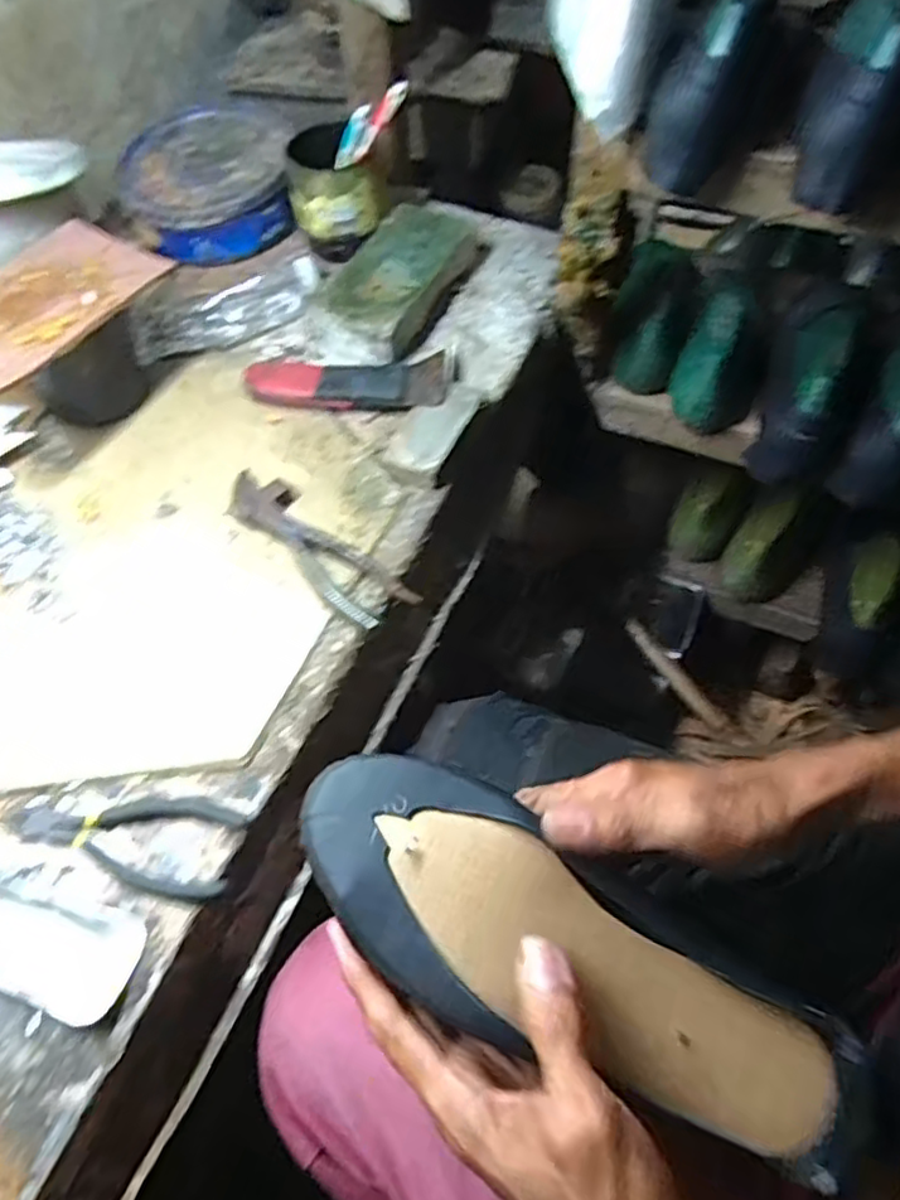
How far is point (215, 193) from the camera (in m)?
0.762
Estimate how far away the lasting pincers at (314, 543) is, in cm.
57.7
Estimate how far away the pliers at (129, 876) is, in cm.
46.6
